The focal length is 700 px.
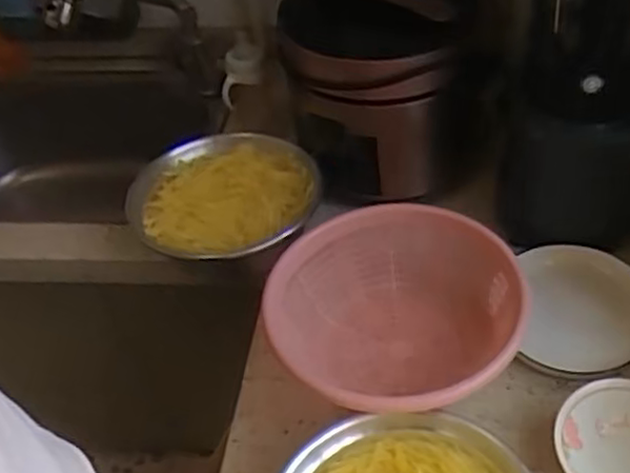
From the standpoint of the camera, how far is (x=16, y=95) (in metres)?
1.36

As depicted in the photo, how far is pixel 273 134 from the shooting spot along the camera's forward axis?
1.02 metres

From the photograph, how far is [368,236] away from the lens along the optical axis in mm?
880

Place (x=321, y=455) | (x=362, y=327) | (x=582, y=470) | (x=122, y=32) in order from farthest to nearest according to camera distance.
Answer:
(x=122, y=32) → (x=362, y=327) → (x=582, y=470) → (x=321, y=455)

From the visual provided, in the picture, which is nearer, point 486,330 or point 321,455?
point 321,455

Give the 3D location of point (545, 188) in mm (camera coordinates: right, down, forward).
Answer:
(309, -64, 903)

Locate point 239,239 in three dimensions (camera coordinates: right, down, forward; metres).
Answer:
(-0.090, 0.006, 0.900)

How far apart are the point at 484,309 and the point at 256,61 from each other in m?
0.47

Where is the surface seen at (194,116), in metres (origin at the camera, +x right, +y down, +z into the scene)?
(-0.207, -0.211, 1.308)

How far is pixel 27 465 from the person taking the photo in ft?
1.15

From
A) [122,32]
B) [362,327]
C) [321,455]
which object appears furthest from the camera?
[122,32]

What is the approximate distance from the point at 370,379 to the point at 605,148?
397 mm

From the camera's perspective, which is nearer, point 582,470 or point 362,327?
point 582,470

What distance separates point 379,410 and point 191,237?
1.208ft

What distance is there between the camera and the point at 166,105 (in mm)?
1325

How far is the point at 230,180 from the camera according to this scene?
3.265 feet

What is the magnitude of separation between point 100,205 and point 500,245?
874mm

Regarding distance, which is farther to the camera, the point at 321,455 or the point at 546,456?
the point at 546,456

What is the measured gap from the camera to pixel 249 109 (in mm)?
1045

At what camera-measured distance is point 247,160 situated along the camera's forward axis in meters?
1.01

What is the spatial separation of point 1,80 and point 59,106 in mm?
99

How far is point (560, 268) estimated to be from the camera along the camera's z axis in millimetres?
867

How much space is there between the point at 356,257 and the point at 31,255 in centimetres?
46.3
